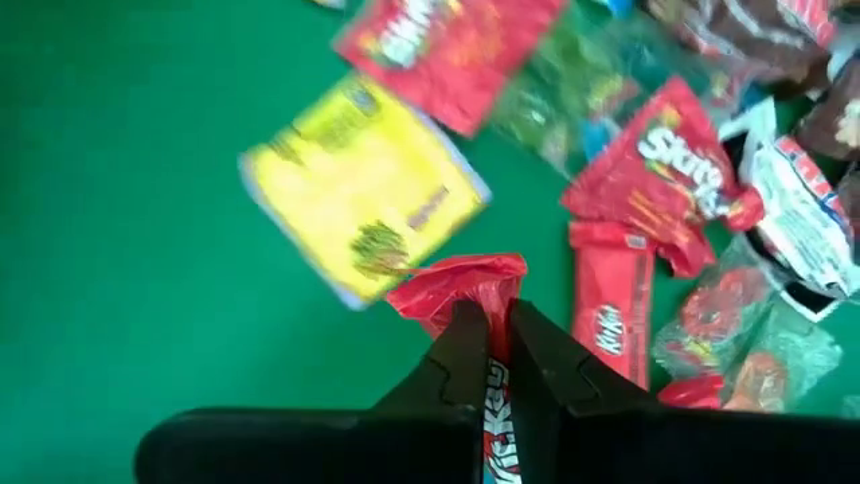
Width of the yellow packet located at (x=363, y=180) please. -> approx. 7.9 centimeters
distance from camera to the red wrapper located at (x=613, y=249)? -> approx. 19.1 centimeters
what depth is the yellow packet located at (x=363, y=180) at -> approx. 18.6 centimeters
